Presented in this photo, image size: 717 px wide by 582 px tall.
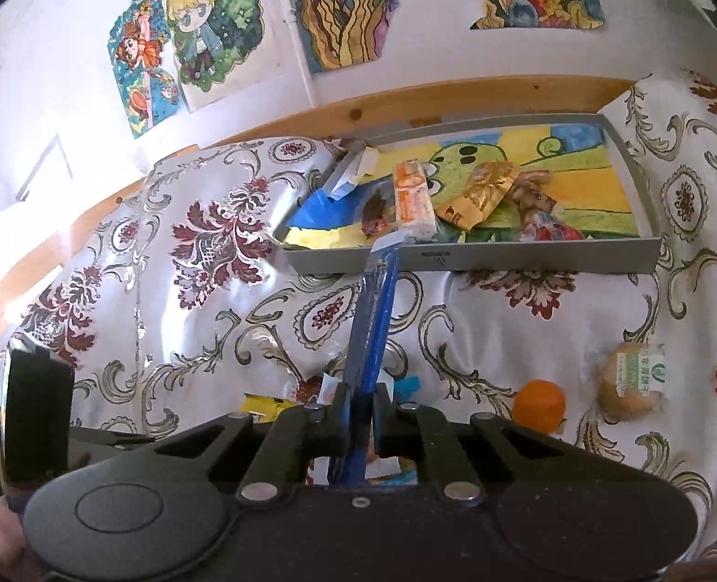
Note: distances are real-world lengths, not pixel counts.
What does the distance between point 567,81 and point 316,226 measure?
1.367ft

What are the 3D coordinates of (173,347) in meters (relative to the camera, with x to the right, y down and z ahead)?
(-0.196, 0.058, 0.326)

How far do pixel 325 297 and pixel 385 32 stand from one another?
1.532ft

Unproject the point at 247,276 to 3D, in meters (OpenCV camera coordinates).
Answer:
(-0.126, -0.018, 0.378)

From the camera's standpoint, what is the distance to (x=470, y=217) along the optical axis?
0.975 ft

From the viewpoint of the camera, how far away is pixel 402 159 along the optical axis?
1.498 ft

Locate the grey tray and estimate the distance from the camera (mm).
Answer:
(473, 259), 260 mm

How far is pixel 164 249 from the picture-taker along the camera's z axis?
38.3 cm

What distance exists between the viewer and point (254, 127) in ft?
1.892

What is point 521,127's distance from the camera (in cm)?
37.8

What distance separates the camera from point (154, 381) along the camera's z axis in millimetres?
291

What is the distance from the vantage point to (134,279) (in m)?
0.388

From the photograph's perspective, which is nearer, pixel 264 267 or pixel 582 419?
pixel 582 419

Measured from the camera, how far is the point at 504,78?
399 millimetres

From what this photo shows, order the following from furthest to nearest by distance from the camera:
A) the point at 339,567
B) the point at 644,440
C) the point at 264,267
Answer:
1. the point at 264,267
2. the point at 644,440
3. the point at 339,567

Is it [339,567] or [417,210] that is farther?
[417,210]

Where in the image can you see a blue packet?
[372,323]

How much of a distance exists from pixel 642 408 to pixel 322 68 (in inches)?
25.55

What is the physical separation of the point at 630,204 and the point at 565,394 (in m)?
0.193
